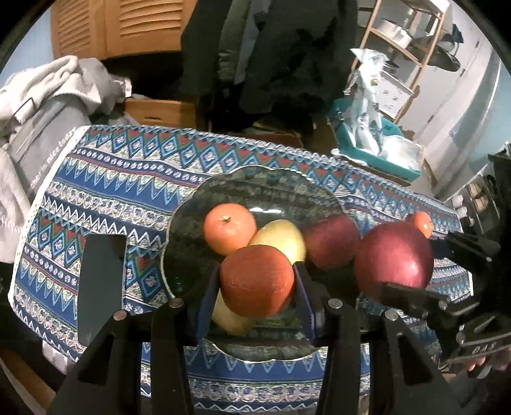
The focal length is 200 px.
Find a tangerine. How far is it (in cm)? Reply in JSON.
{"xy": [229, 228], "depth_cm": 21.4}
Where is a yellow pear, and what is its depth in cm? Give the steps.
Position in the image: (281, 238)
Opposite edges: (259, 229), (305, 249)
Size in the image = sqrt((305 - 259)^2 + (249 - 229)^2) = 50 px
True size ≈ 5.6 cm
Depth = focal length * true size / size in the image = 200 * 5.6 / 50 = 22.4 cm
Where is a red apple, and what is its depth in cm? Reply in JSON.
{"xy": [331, 241], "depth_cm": 19.9}
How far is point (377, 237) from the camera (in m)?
0.12
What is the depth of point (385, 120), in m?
0.59
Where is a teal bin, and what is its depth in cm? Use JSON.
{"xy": [377, 144], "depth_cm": 51.2}
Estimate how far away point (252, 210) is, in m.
0.28
